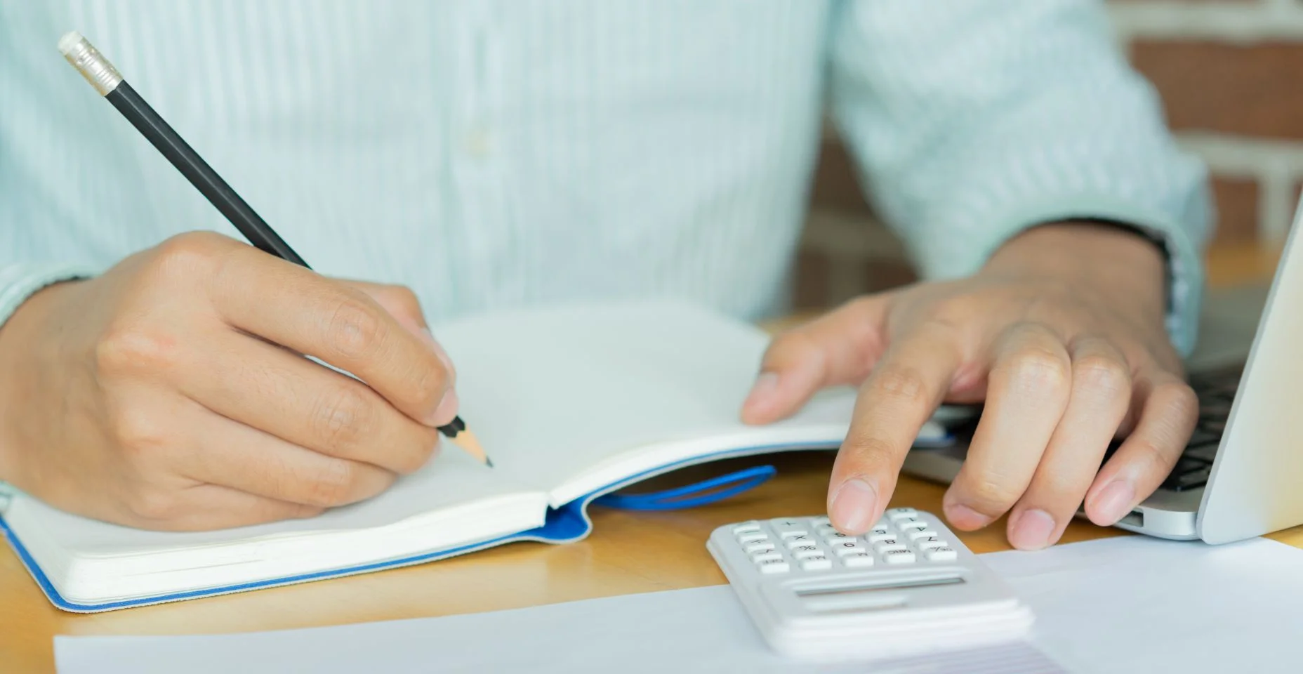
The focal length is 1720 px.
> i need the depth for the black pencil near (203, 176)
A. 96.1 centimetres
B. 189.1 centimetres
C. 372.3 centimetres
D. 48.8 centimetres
D
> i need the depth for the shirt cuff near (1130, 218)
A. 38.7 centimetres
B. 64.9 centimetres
B
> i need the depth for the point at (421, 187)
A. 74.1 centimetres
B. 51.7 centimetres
A
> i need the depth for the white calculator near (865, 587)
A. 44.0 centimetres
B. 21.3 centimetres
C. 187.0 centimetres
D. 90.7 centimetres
A
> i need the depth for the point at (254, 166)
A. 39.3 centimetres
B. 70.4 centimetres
B
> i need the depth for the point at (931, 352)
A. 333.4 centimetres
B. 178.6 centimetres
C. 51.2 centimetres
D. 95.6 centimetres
C
